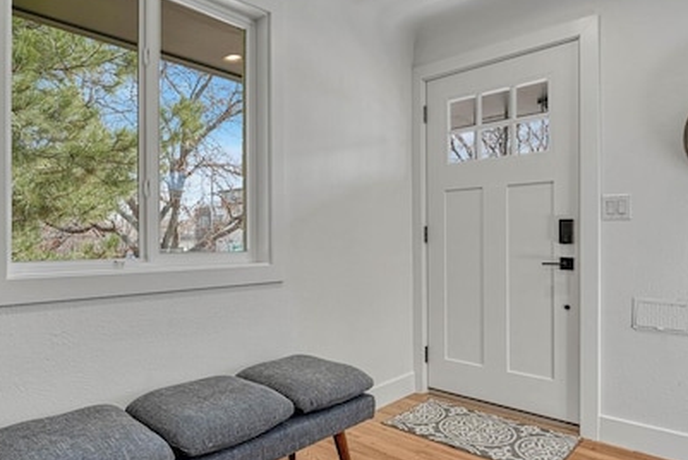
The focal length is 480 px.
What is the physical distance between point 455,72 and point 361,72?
626mm

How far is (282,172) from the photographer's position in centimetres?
239

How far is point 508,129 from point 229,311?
1.93 meters

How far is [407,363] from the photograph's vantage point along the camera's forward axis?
3182mm

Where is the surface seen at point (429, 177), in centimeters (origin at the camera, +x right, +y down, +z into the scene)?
(56, -34, 323)

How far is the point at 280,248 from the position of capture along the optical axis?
2365 millimetres

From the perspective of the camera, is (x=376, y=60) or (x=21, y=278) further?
(x=376, y=60)

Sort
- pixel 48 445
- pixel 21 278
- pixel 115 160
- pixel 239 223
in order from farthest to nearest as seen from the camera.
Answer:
pixel 239 223, pixel 115 160, pixel 21 278, pixel 48 445

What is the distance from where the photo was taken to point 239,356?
7.07 feet

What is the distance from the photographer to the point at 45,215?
169 cm

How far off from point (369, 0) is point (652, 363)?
8.10 feet

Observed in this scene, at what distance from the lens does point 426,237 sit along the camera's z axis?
3223mm

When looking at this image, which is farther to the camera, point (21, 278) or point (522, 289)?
point (522, 289)

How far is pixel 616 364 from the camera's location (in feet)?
8.18

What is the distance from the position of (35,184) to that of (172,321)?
722mm

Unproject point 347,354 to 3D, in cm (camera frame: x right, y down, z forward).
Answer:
(1, 73, 273)

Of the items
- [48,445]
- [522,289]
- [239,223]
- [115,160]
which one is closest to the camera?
[48,445]

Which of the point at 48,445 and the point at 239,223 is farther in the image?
the point at 239,223

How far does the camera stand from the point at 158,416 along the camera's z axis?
151cm

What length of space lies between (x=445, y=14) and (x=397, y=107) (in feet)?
2.01

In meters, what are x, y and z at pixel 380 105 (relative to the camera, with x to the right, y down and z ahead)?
(0.22, -0.77, 3.06)

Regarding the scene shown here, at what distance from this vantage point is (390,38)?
124 inches

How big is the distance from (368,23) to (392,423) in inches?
93.7
